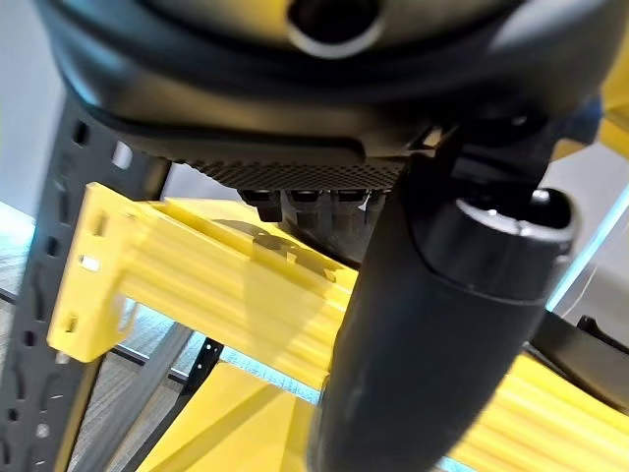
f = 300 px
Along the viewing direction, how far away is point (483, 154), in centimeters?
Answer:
6.0
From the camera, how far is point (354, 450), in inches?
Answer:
3.3
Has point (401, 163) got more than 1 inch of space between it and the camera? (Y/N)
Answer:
Y
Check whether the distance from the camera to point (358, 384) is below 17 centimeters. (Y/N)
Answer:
Y
